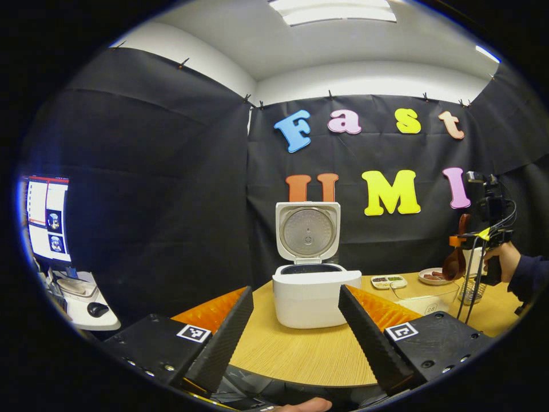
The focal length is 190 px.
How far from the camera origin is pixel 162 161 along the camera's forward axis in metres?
0.746

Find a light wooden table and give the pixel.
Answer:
[302, 355]

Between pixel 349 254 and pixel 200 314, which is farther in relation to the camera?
pixel 349 254

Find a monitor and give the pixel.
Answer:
(46, 218)

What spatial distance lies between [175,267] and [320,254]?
27.55 inches

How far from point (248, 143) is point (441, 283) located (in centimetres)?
148.6

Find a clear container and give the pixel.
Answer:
(428, 303)

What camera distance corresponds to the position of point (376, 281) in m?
0.674

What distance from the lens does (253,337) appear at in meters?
0.354

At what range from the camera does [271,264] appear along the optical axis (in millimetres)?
1097

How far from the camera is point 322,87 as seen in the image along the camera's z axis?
1.605 metres

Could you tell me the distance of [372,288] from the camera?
24.48 inches

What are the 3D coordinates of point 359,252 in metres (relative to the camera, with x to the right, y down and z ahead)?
(0.482, 0.306, 0.929)

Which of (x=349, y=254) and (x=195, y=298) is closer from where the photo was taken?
(x=195, y=298)

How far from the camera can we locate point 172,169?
79.8cm

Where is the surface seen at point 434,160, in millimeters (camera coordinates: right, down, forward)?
(1007, -347, 799)

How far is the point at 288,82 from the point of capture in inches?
70.67

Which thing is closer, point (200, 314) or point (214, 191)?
point (200, 314)

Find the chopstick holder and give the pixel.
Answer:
(472,290)

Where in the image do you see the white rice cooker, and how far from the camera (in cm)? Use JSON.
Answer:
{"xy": [315, 290], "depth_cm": 36.0}

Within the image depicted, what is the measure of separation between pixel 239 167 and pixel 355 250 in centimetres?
93.9

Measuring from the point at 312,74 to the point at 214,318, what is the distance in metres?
2.555
